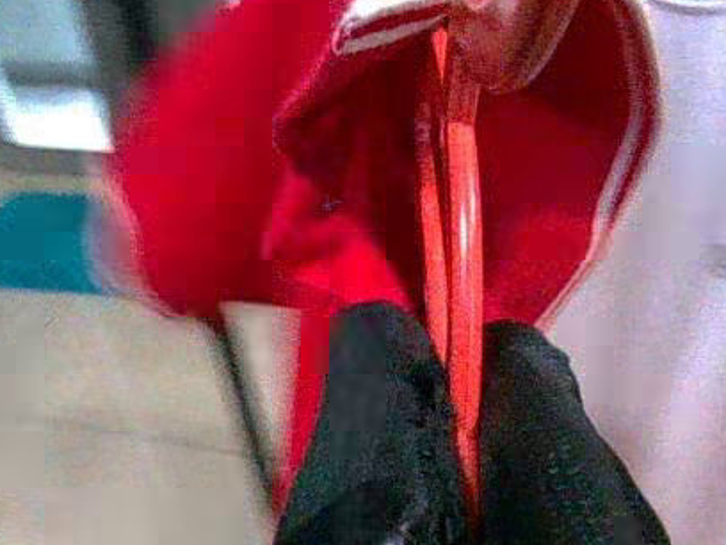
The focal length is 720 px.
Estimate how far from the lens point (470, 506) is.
~6.4 cm.
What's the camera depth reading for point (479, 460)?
~7.0 cm.
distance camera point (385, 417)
~6.7 cm.
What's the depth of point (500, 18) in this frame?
~6.8 cm.
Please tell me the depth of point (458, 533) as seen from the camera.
~6.2 cm.
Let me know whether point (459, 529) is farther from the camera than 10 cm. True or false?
False.
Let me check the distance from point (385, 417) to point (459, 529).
~1.2 cm.
